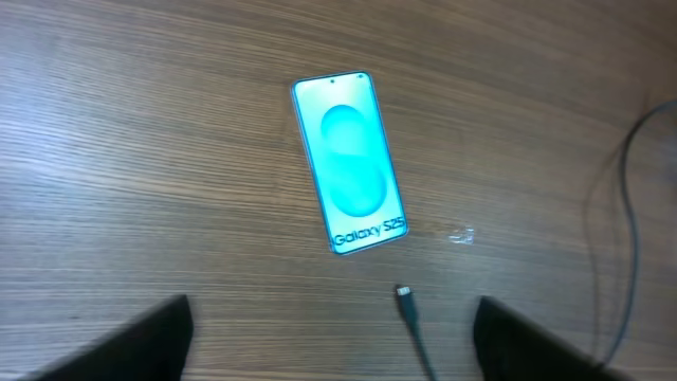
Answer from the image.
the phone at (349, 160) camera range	287 mm.
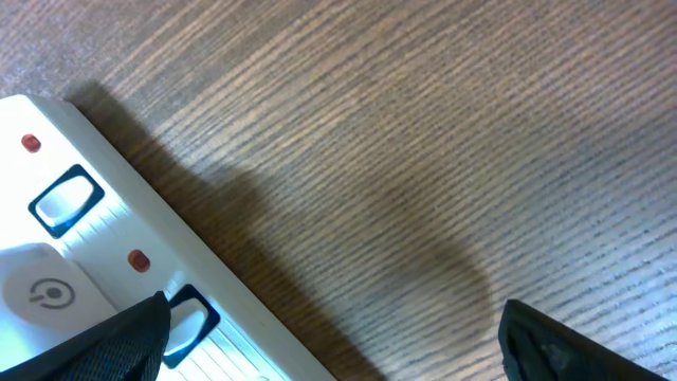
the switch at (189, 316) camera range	103 mm.
